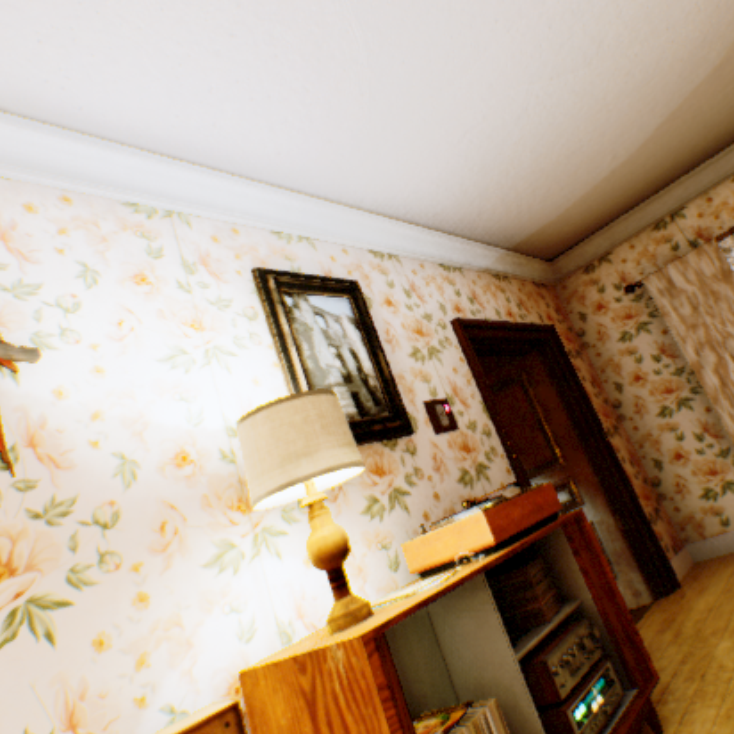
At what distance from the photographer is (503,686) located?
2232mm

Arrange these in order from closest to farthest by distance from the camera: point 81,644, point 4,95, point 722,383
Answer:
point 81,644
point 4,95
point 722,383

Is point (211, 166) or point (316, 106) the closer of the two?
point (316, 106)

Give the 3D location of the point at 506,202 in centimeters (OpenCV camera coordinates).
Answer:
(112, -132, 432)

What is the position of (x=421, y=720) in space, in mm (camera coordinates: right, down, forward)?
(207, 1222, 2117)

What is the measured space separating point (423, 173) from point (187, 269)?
1672mm

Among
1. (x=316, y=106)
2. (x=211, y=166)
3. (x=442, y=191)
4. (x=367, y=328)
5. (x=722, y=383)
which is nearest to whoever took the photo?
(x=316, y=106)

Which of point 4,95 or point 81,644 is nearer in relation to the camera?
point 81,644

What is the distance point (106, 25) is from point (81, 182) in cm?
67

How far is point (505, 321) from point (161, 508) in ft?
10.4

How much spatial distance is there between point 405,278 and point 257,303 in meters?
1.36

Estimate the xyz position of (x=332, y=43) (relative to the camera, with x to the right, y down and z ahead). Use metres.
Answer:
(-0.15, -1.44, 2.43)

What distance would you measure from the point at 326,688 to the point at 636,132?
13.3 ft

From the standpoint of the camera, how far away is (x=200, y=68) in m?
2.38

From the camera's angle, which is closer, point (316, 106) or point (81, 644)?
point (81, 644)

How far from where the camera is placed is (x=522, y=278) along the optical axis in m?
5.40

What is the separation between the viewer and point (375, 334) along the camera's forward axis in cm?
336

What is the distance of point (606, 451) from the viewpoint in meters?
4.91

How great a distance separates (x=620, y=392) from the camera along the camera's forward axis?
551 cm

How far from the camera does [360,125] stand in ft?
9.82

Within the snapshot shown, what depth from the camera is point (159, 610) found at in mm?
2064

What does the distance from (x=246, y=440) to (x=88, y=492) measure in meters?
0.52

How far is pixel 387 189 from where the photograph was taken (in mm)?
3648
